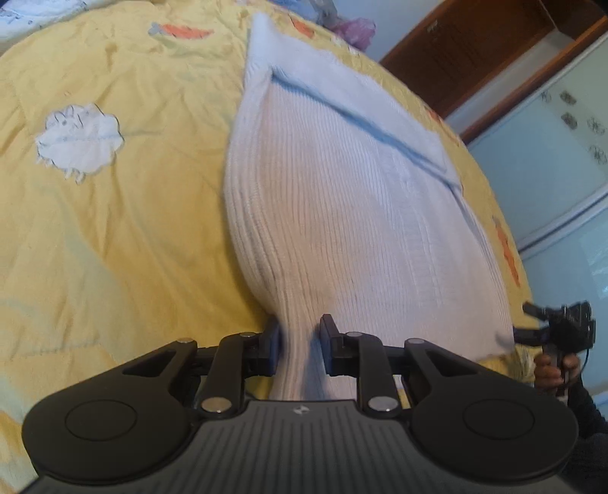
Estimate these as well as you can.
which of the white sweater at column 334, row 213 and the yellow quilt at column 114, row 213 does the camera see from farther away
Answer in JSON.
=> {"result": "white sweater"}
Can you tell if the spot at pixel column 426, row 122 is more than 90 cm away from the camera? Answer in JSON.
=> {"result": false}
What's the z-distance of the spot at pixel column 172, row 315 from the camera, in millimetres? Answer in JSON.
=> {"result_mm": 130}
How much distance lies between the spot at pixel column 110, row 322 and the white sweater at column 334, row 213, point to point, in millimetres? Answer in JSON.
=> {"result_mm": 184}
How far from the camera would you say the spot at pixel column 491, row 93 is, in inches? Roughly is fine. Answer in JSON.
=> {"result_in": 76}
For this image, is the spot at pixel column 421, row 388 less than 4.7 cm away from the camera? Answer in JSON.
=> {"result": false}
